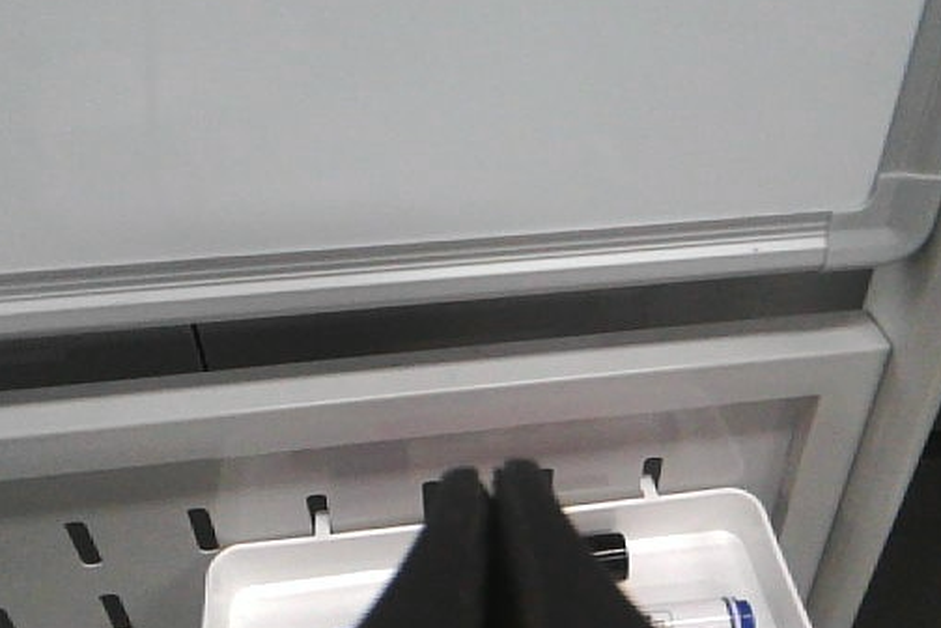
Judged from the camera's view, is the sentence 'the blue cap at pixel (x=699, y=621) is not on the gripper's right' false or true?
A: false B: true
A
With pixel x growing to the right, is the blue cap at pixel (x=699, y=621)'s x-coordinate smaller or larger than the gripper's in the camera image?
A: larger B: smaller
A
